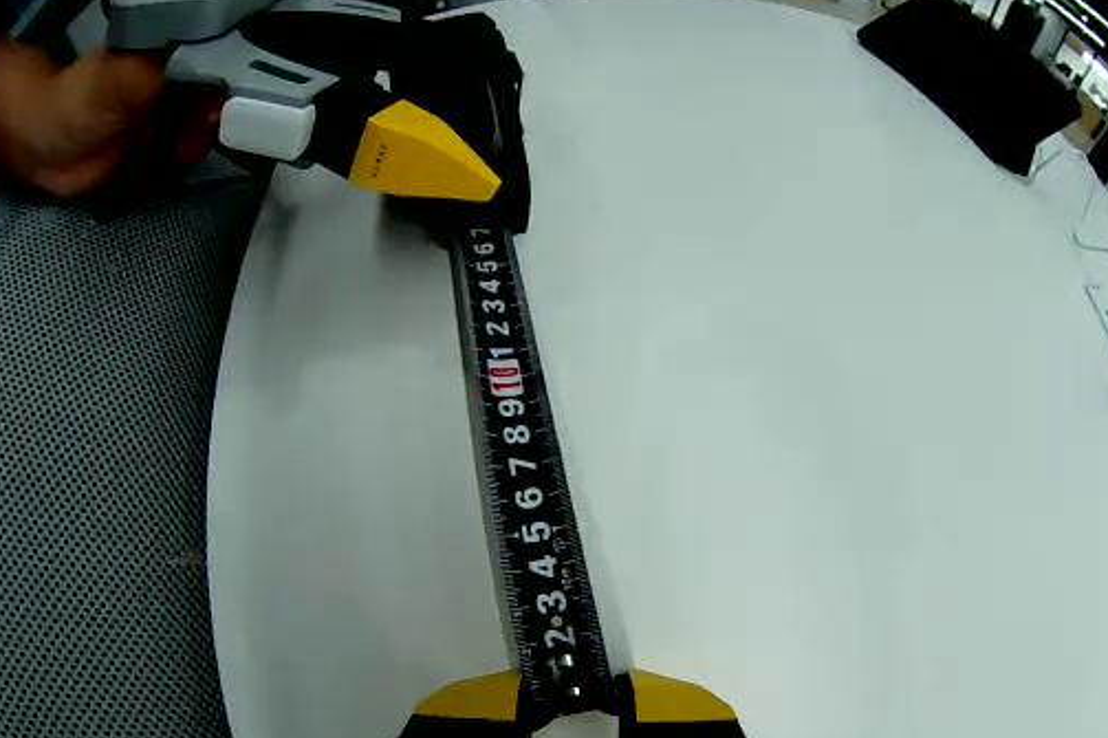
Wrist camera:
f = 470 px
Question: depth from camera for the tape measure at (x=538, y=558)
Give it in mm. Answer in JSON.
Answer: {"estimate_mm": 117}

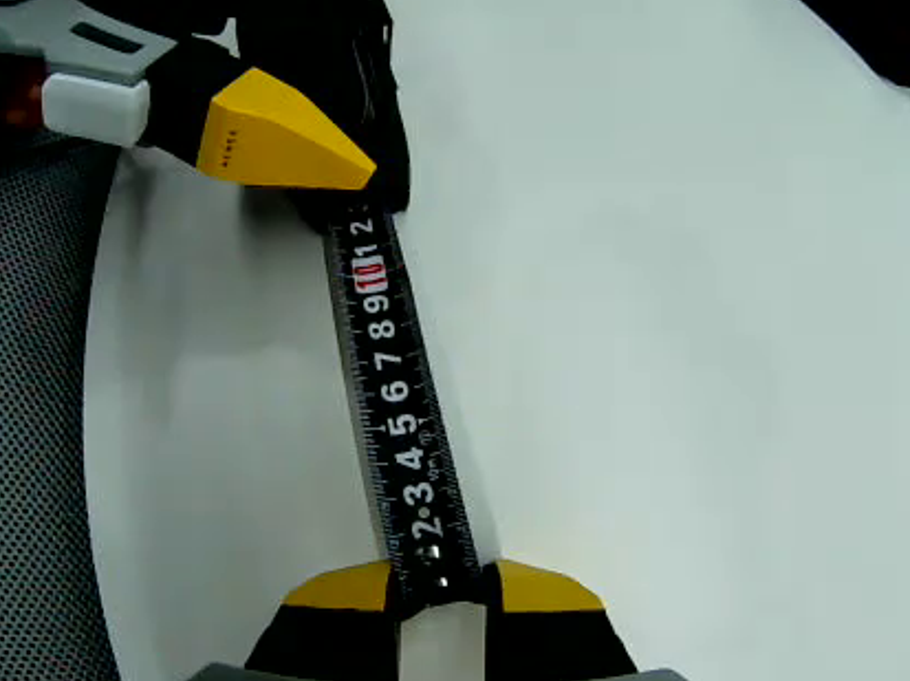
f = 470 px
Question: depth from camera for the tape measure at (x=406, y=459)
Give it in mm. Answer in JSON.
Answer: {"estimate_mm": 116}

